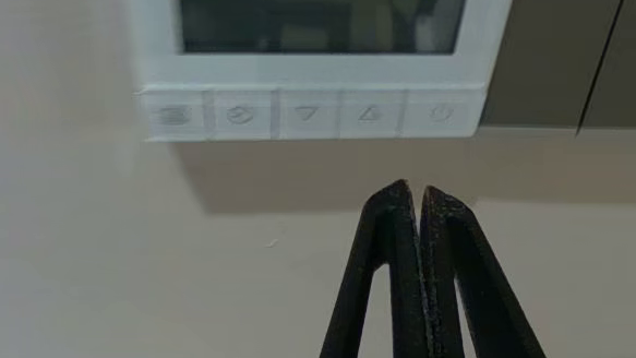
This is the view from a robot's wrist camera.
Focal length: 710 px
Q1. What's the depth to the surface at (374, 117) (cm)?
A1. 18.3 cm.

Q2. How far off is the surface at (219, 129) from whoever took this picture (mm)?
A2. 181 mm.

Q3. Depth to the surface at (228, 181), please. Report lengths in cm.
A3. 21.8 cm.

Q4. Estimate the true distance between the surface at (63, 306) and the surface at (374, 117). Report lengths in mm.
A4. 135 mm.

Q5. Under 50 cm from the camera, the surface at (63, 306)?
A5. Yes.

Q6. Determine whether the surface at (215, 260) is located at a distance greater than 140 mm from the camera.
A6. Yes.

